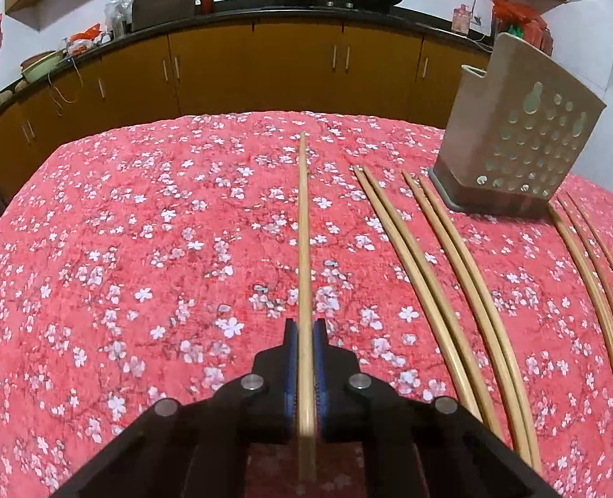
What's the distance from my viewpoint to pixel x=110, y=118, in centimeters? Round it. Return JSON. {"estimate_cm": 107}
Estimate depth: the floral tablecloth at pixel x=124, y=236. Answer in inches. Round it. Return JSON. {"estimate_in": 6}
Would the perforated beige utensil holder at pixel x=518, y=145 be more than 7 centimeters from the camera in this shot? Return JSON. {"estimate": true}
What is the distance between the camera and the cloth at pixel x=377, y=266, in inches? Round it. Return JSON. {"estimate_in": 6}
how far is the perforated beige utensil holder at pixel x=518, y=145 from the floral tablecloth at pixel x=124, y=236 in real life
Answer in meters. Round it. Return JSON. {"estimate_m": 0.29}
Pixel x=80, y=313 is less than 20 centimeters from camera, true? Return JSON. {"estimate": true}
